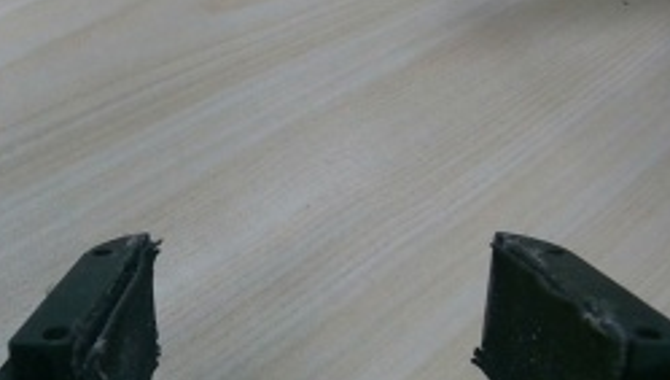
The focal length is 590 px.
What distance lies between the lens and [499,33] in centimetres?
23.9

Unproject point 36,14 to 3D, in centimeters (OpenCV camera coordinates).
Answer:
(-9.5, -5.6, 18.0)

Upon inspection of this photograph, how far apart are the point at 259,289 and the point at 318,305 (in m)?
0.017

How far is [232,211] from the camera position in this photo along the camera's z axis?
6.56 inches

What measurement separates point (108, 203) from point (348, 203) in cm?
7.0

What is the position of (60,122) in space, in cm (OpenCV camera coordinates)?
(-8.0, -2.0, 16.4)

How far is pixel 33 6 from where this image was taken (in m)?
0.181

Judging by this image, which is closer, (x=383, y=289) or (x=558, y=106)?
(x=383, y=289)

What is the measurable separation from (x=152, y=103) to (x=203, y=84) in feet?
0.059

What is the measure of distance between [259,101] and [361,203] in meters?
0.047

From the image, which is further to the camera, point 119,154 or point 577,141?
point 577,141

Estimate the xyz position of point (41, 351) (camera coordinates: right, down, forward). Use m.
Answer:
(-0.033, 0.018, 0.061)

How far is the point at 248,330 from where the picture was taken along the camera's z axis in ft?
0.494

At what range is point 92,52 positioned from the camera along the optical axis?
17.9cm

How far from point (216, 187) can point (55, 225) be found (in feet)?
0.150

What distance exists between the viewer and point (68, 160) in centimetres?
15.9

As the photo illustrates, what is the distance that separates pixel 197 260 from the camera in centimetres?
15.6

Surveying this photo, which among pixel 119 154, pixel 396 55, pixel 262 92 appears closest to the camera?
pixel 119 154

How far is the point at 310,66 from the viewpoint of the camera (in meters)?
0.203

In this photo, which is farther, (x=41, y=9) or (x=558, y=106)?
(x=558, y=106)

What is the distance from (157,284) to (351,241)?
0.189 ft

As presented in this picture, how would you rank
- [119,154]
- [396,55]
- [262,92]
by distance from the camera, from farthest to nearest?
[396,55]
[262,92]
[119,154]

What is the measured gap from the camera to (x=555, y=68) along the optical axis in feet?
0.783
